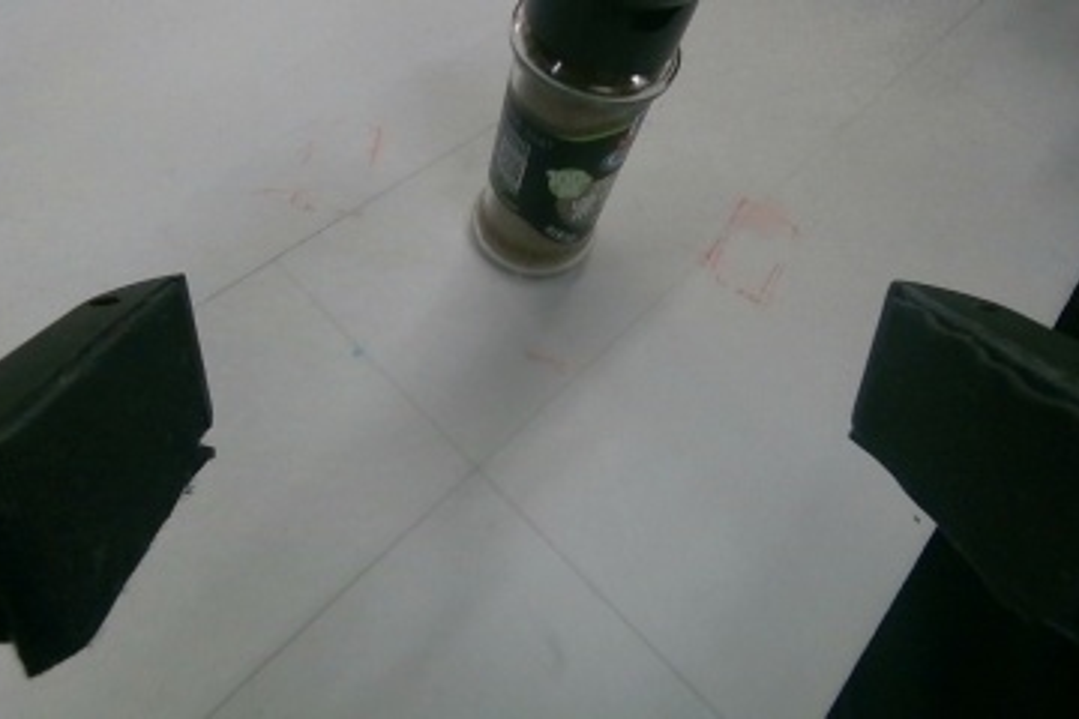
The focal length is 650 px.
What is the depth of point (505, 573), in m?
0.170
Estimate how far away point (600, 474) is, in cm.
18.7
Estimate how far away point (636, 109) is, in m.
0.159
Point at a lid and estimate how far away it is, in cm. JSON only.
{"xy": [609, 37], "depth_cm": 14.2}
